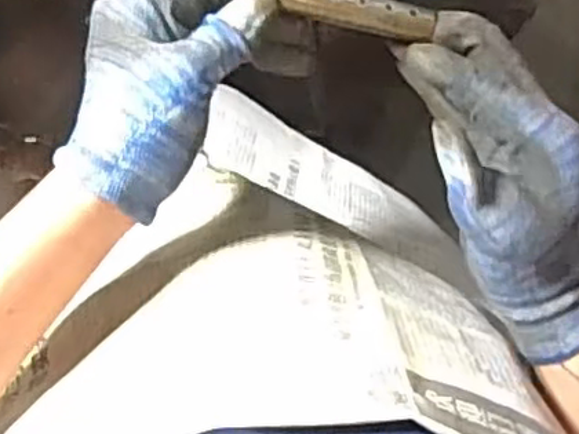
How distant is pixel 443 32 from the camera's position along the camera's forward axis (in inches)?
15.28

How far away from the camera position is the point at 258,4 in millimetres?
380

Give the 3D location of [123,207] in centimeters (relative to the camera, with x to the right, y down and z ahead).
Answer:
(-7.2, -0.4, 37.4)

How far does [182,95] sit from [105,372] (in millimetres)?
126

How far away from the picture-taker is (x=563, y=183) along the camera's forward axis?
0.370 m

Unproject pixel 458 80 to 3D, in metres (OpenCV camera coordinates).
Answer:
(0.075, -0.061, 0.382)

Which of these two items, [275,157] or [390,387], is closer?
[390,387]

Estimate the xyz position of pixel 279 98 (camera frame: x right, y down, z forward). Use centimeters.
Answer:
(-1.1, -13.1, 94.7)

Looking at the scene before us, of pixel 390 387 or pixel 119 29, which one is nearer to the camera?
pixel 390 387

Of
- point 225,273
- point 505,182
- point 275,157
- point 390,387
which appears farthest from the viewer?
point 275,157

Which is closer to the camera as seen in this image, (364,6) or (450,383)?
(450,383)

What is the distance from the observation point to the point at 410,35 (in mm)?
391

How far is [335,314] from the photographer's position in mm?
367

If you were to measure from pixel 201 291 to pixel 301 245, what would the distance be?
5.5 centimetres

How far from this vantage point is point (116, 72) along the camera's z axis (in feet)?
1.195

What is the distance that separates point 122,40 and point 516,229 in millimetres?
187

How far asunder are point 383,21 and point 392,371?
0.159 meters

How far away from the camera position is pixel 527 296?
387 millimetres

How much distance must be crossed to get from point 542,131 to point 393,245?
0.815 feet

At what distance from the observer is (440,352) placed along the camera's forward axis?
365mm

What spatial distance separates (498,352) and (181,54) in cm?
19.1

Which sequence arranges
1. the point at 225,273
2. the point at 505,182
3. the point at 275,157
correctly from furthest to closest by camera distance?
the point at 275,157 > the point at 225,273 > the point at 505,182

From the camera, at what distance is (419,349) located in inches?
14.16
